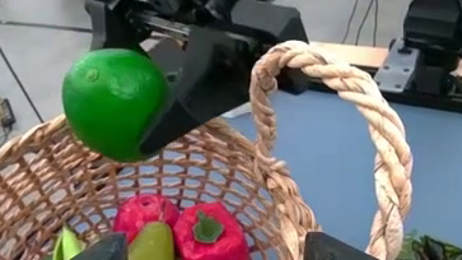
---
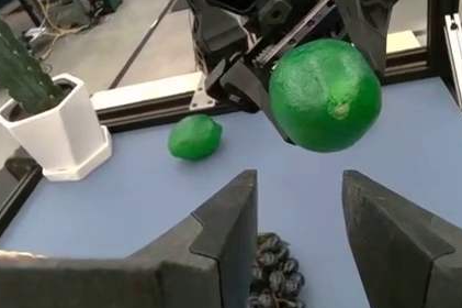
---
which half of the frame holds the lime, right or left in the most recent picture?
right
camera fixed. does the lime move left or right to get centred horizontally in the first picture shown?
right
